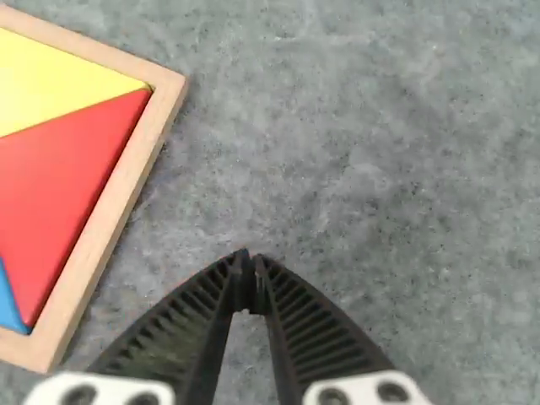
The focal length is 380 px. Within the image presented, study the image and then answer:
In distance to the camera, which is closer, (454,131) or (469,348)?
(469,348)

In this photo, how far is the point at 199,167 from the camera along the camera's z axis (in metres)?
0.159

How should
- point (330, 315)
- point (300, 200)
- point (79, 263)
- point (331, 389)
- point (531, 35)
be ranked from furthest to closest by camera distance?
point (531, 35)
point (300, 200)
point (79, 263)
point (330, 315)
point (331, 389)

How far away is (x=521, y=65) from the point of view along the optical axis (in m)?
0.185

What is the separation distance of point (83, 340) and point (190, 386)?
3.28 inches

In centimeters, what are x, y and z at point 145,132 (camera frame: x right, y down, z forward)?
(-4.7, -2.5, 15.0)

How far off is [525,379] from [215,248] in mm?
133

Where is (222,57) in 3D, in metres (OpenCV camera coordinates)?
(-0.019, -0.062, 0.171)

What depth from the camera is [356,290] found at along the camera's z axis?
0.500 feet

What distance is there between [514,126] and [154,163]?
162mm

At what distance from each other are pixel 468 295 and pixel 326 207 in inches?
2.66

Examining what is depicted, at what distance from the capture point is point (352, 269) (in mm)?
154

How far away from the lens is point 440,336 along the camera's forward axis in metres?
0.152

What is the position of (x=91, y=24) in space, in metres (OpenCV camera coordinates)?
(-0.076, -0.076, 0.168)

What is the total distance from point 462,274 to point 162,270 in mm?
121

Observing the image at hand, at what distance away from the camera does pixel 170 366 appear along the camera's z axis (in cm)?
8.1

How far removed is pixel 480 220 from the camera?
165 millimetres

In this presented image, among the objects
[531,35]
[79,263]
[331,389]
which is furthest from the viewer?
[531,35]

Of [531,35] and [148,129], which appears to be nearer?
[148,129]

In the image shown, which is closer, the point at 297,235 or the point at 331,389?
the point at 331,389

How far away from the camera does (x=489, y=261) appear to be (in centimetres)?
16.1

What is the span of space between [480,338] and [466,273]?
0.084 ft

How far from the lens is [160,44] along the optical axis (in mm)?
169
